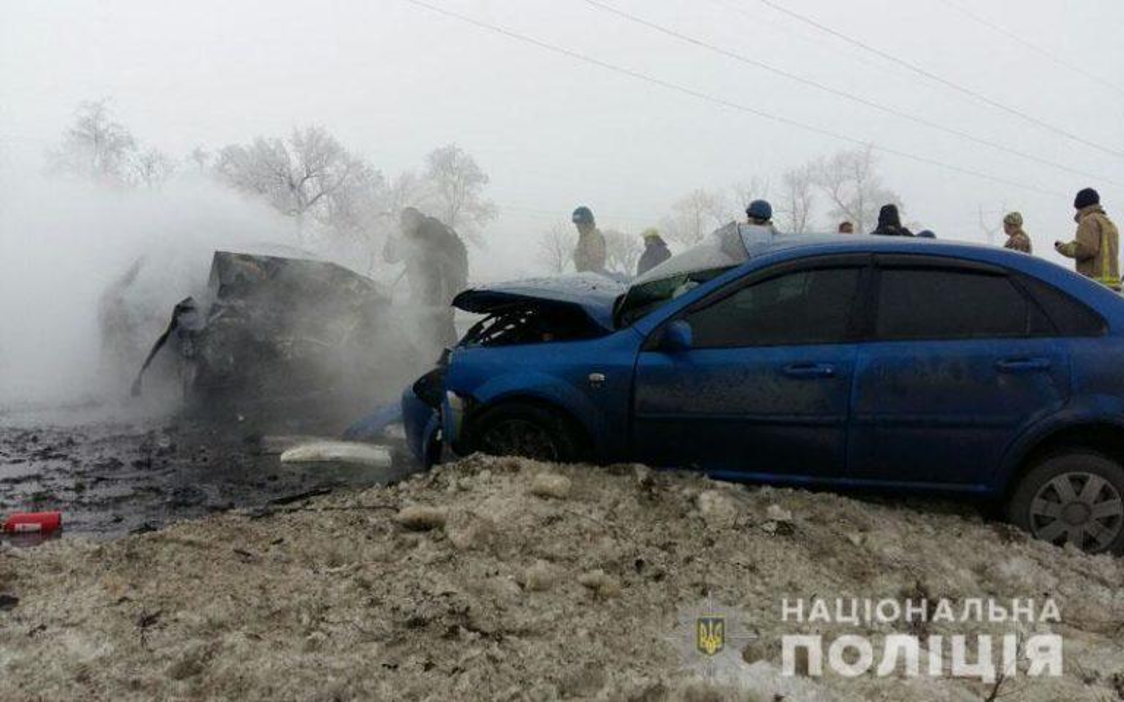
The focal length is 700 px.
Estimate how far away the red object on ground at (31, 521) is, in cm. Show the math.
Edges: (0, 525), (62, 525)
True size ~ 34.1 cm
Apparent size = 62 - 0 = 62 px
Depth = focal length * true size / apparent size = 700 * 34.1 / 62 = 385.0 cm
